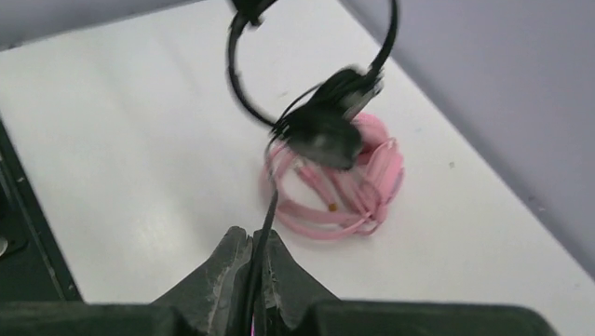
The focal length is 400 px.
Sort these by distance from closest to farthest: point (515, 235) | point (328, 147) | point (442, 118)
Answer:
point (328, 147) < point (515, 235) < point (442, 118)

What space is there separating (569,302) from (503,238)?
13.5 centimetres

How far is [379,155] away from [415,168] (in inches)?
6.47

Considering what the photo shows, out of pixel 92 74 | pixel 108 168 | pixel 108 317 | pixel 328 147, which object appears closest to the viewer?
pixel 108 317

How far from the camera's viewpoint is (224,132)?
2.127 ft

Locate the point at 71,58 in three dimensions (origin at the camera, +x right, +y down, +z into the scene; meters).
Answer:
(-0.376, -0.183, 0.636)

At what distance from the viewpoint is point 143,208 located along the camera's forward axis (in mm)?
548

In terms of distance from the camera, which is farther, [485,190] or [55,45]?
[485,190]

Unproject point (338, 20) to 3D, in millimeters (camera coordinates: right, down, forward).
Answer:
(84, -309, 865)

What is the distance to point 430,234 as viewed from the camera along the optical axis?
66.4 centimetres

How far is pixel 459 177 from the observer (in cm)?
74.2

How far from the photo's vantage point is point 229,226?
0.572 meters

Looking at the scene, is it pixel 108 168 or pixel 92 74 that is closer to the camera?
pixel 108 168

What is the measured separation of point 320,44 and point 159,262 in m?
0.530

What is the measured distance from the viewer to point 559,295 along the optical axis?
0.678 m

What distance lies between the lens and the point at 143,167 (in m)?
0.578

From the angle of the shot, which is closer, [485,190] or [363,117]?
[363,117]

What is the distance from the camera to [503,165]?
77.9 cm

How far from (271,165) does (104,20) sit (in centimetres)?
44.4

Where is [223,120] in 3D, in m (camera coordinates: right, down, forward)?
(-0.124, -0.078, 0.660)

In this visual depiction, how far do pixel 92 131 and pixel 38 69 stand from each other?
0.491ft

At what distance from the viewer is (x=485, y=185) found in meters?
0.750

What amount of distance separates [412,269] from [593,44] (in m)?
0.403
